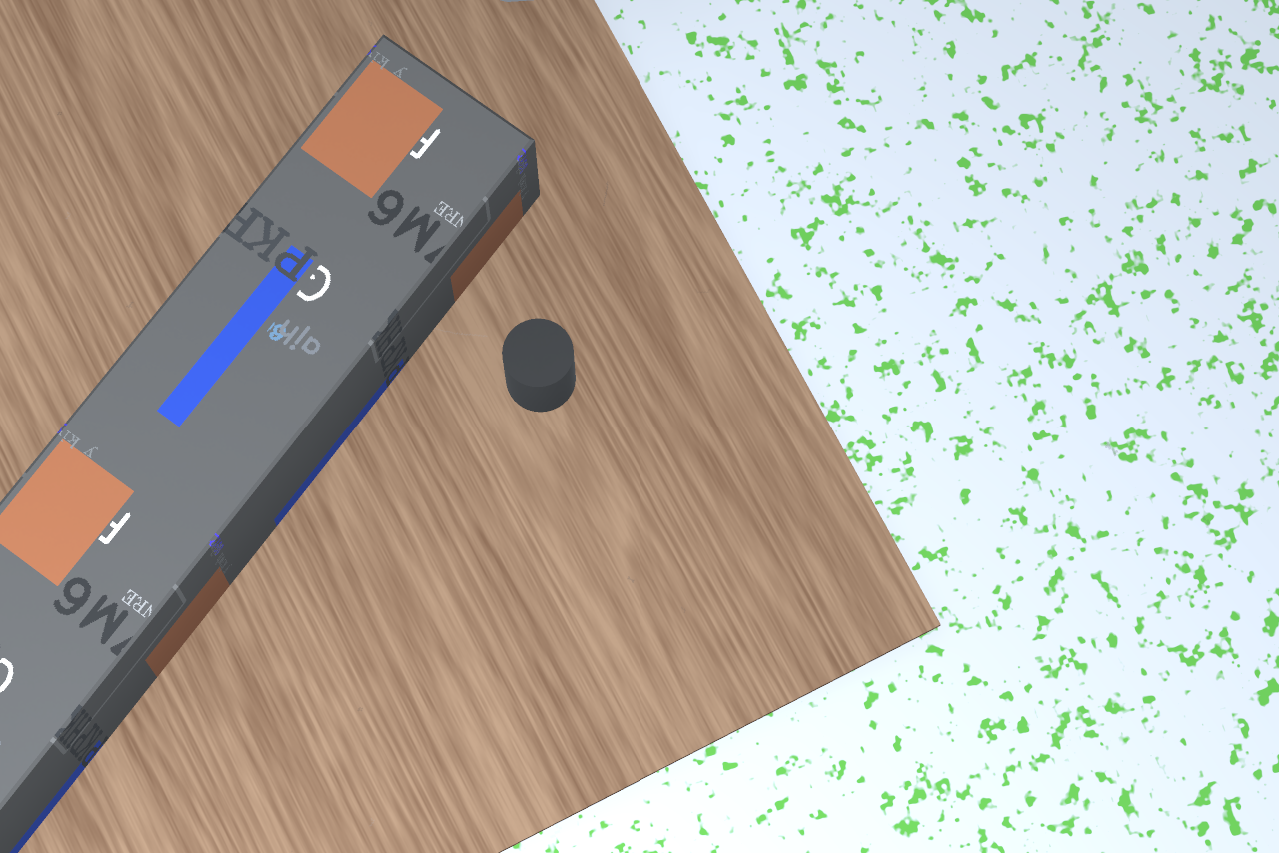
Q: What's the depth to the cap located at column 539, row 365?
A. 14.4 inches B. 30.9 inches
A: B.
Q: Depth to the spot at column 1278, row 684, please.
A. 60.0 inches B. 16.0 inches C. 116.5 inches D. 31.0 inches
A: D.
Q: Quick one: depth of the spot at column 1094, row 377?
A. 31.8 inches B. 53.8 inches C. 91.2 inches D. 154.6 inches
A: A.
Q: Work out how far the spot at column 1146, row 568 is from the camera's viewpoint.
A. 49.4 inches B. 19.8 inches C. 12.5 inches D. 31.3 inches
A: D.
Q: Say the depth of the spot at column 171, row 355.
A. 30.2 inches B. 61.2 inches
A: A.
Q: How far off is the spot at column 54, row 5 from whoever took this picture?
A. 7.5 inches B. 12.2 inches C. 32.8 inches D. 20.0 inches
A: C.
